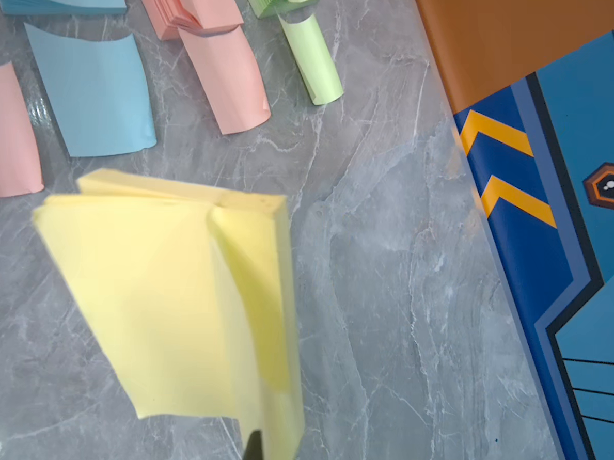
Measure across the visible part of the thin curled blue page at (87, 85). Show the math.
Actual span ≈ 6.7 cm
Edges: (48, 97), (143, 69)
Span in the image = √((143 - 48)² + (97 - 69)²) = 99 px
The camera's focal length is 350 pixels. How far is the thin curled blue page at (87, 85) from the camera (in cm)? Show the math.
Distance from the camera = focal length × actual span / span in the image = 350 × 6.7 / 99 = 23.7 cm
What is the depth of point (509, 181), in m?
0.431
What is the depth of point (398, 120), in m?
0.381
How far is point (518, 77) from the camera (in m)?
0.393
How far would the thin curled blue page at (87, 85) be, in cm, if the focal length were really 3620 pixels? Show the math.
Distance from the camera = focal length × actual span / span in the image = 3620 × 6.7 / 99 = 245.0 cm
